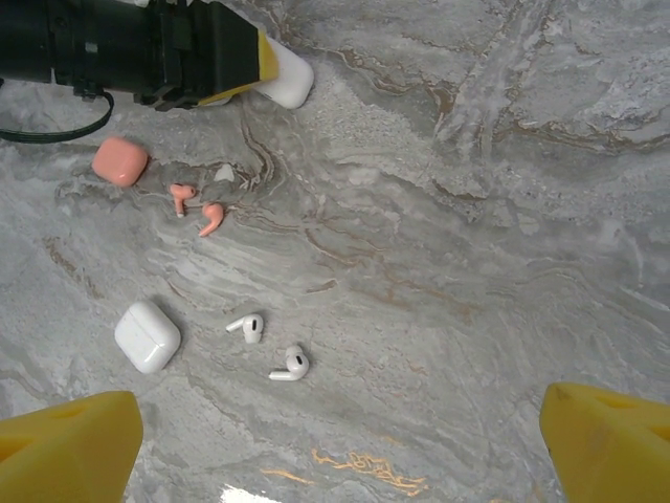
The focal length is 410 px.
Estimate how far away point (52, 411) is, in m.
0.080
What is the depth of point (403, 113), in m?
0.326
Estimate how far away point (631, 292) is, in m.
0.236
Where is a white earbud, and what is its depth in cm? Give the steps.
Location: (296, 361)
Edges: (282, 381), (303, 352)
Apparent size = sqrt((303 - 282)**2 + (381 - 352)**2) = 36 px
Real size ~ 2.6 cm
Depth = focal length * real size / apparent size = 410 * 2.6 / 36 = 29.6 cm
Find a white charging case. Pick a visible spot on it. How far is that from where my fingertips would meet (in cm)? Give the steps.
Where the fingertips would meet: at (341, 406), depth ~ 9.3 cm
White charging case: at (144, 334), depth ~ 32.7 cm
Ahead = object depth - fingertip depth = 32.7 - 9.3 = 23.4 cm
Right of the fingertips ~ -15.5 cm
Down from the fingertips ~ 3.1 cm
Straight-line distance = sqrt(ahead**2 + right**2 + down**2) = sqrt(23.4**2 + (-15.5)**2 + 3.1**2) = 28.2 cm
